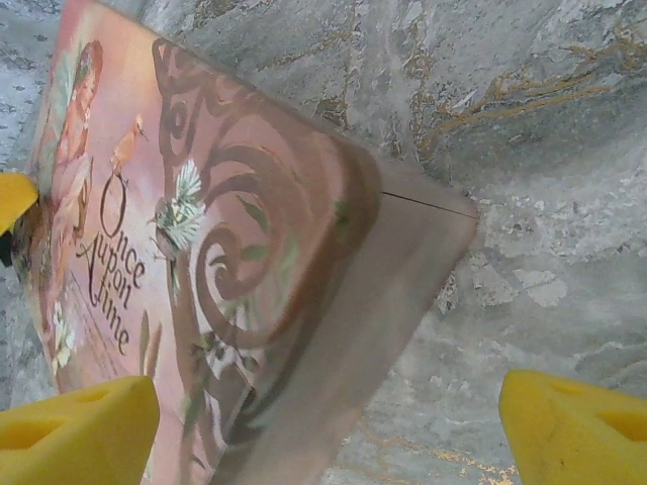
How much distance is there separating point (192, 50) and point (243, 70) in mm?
71

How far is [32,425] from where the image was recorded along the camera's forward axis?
7.2 cm

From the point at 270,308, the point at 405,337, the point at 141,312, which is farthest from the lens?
the point at 405,337

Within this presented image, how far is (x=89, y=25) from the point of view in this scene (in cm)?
18.7

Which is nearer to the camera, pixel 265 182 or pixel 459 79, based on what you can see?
pixel 265 182

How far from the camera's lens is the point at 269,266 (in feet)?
0.318

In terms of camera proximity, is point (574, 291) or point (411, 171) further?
point (411, 171)

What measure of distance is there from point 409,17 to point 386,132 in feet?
0.166

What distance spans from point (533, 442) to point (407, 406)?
8.7 cm

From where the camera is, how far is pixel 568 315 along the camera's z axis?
0.127 metres

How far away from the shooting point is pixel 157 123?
0.453 feet

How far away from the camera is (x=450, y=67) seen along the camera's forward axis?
159 mm

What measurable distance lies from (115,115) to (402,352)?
15.5 cm

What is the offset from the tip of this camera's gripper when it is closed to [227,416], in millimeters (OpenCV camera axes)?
(-27, 11, 12)

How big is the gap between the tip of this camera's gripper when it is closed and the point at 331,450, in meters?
0.101

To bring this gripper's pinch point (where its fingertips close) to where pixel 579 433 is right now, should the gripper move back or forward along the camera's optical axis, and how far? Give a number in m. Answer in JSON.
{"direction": "back", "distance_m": 0.027}

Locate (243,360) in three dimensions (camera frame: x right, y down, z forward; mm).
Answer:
(-21, 30, 102)

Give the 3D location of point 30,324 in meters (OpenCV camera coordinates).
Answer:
(-0.411, 0.114, 0.545)

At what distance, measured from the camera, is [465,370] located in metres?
0.149

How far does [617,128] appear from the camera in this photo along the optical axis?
121 mm

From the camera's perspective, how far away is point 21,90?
0.604 meters

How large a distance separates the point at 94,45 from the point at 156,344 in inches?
5.66

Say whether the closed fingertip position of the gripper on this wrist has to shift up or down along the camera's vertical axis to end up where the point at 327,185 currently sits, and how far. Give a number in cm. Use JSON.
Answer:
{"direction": "up", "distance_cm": 4.8}

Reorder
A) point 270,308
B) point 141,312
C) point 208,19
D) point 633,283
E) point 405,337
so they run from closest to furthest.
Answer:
point 270,308, point 633,283, point 141,312, point 405,337, point 208,19

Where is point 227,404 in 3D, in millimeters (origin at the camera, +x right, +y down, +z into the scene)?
(-26, 43, 105)

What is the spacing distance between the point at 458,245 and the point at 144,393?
0.110 meters

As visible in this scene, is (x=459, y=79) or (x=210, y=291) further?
(x=459, y=79)
